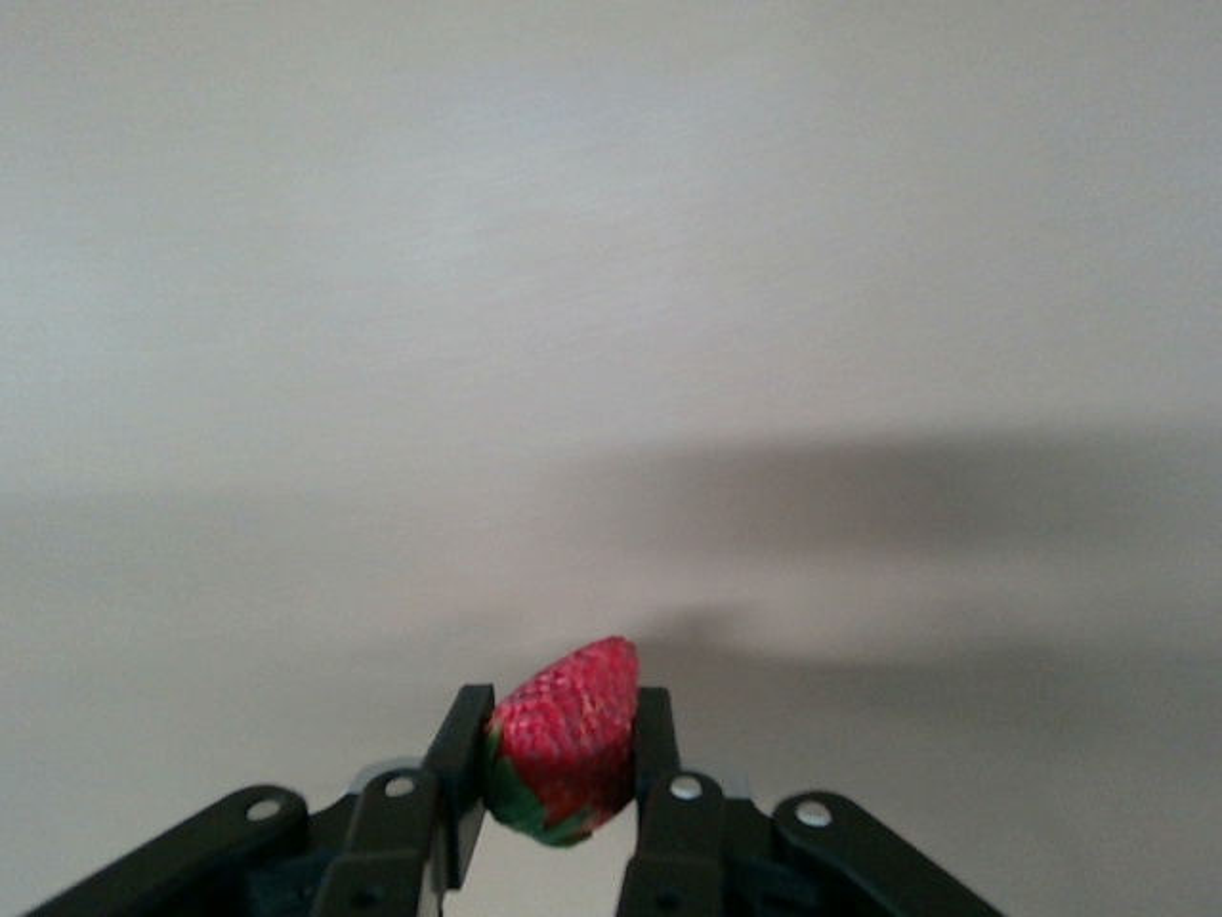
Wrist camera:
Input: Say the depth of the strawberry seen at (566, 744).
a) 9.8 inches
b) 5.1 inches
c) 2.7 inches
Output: b)
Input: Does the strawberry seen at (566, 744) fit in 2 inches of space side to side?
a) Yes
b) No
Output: a)
